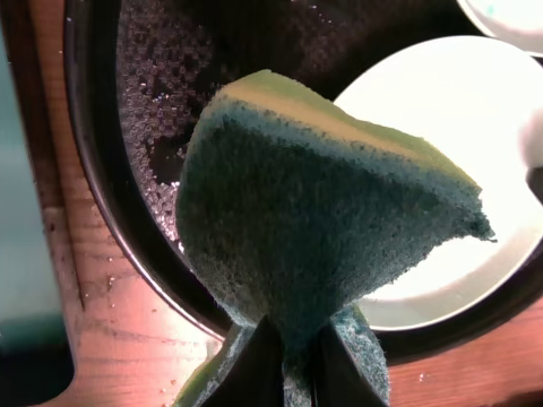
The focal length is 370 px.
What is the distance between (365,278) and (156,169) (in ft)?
0.451

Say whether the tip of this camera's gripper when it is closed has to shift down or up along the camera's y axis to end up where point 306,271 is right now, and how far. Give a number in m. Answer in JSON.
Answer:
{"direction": "up", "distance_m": 0.019}

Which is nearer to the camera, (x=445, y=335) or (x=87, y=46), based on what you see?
(x=87, y=46)

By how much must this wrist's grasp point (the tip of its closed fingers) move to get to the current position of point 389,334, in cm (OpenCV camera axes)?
(8.2, 6.3, 17.2)

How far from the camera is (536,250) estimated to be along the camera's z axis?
0.871 ft

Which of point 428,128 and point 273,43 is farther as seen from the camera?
point 428,128

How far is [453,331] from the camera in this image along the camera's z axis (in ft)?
0.920

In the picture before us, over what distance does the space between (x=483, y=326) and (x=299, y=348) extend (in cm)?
26.9

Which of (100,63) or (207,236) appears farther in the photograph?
(100,63)

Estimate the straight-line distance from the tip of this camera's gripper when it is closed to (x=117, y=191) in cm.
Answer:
12.6

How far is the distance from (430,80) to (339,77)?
5.3 cm

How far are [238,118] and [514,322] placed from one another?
0.334 m

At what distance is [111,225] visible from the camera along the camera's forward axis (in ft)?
0.601

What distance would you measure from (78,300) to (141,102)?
12.1 cm

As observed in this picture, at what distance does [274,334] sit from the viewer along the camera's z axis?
0.266ft

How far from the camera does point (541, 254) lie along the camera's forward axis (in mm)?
269

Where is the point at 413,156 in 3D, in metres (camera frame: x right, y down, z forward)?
(0.030, -0.010, 0.076)

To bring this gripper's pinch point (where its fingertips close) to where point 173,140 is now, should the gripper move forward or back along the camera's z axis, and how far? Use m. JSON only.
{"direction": "forward", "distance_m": 0.093}

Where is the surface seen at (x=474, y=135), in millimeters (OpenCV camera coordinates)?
(125, -42, 217)

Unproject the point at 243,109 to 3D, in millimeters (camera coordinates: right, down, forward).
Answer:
(-6, -19, 76)

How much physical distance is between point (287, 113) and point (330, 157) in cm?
1.3

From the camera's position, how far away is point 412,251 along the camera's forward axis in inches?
3.27

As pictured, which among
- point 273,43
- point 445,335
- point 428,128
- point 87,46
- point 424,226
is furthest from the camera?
point 445,335

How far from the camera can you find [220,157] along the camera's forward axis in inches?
3.16

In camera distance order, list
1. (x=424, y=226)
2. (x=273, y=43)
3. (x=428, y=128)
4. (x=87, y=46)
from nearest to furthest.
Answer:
(x=424, y=226)
(x=87, y=46)
(x=273, y=43)
(x=428, y=128)

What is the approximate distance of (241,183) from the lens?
80 millimetres

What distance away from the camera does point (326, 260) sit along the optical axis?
0.266 ft
